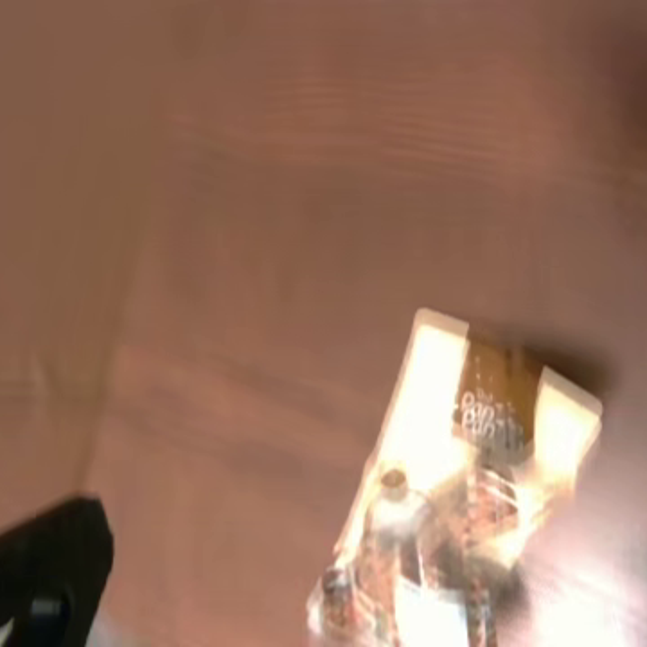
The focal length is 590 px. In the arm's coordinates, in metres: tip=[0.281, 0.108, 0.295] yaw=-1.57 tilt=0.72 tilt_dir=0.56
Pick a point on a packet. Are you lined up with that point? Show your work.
Packet: pixel (491, 428)
Going straight down, the gripper lands at: (576, 442)
Error right in the picture ≈ -0.057 m
Error up in the picture ≈ 0.005 m
Picture right, in the arm's axes = (cos(yaw), sin(yaw)) = (cos(-1.57), sin(-1.57)) = (0.001, -1.000)
Picture up, in the arm's axes = (-sin(yaw), cos(yaw)) = (1.000, 0.001)
Move = error right × picture right + error up × picture up = -0.057 × (0.001, -1.000) + 0.005 × (1.000, 0.001) = (0.005, 0.057) m
Goal = tip + move = (0.281, 0.108) + (0.005, 0.057) = (0.286, 0.165) m
Length of the move = √(0.005² + 0.057²) = 0.057 m
Lined up (within 0.02 m)? 0.057 ≥ 0.02, so no
